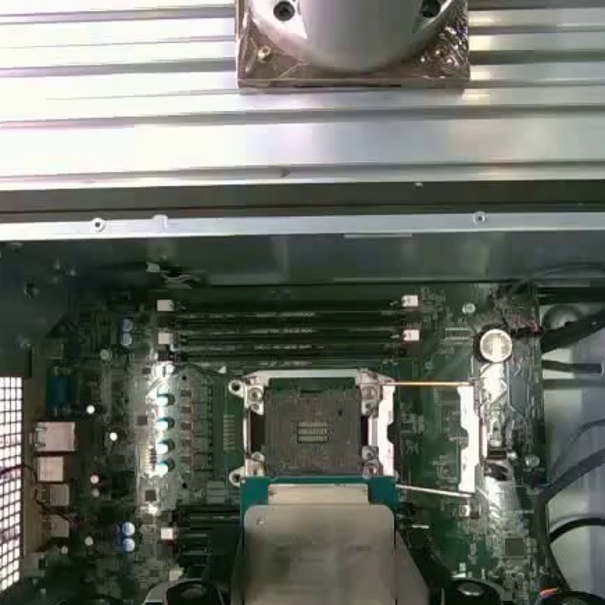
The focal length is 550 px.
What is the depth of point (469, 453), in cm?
33.6
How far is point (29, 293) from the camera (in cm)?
26.2
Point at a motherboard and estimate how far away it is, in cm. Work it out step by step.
Pixel: (189, 389)
Endpoints: (38, 446), (543, 444)
Size in the image = sqrt((543 - 38)^2 + (446 - 444)^2) = 505 px
True size: about 29.9 cm
Depth = focal length * true size / size in the image = 550 * 29.9 / 505 = 32.6 cm
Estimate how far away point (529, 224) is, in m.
0.197
